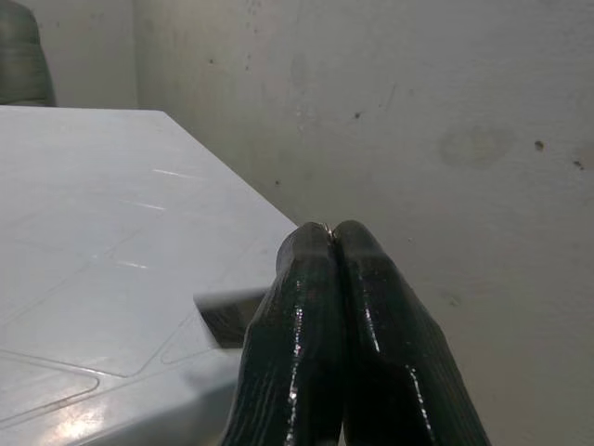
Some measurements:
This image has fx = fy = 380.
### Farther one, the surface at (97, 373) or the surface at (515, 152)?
the surface at (515, 152)

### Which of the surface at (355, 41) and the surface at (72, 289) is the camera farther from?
the surface at (355, 41)

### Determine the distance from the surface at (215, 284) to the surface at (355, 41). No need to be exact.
38 cm

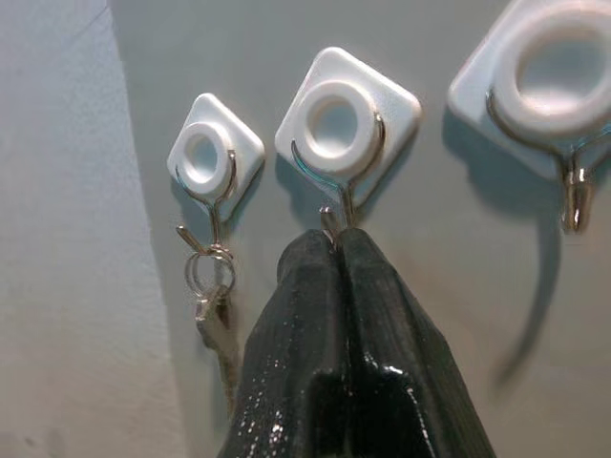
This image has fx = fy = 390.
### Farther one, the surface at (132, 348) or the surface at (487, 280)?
the surface at (132, 348)

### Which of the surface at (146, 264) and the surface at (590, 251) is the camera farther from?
the surface at (146, 264)

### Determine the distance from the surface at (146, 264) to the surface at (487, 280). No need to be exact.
16 cm

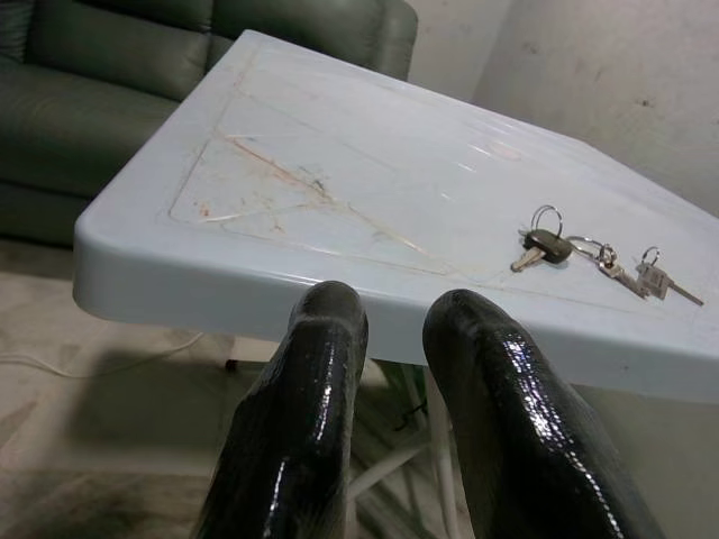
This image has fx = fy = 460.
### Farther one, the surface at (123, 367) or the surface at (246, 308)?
the surface at (123, 367)

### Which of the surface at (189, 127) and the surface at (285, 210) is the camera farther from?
the surface at (189, 127)

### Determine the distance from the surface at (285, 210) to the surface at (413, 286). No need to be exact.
9 cm

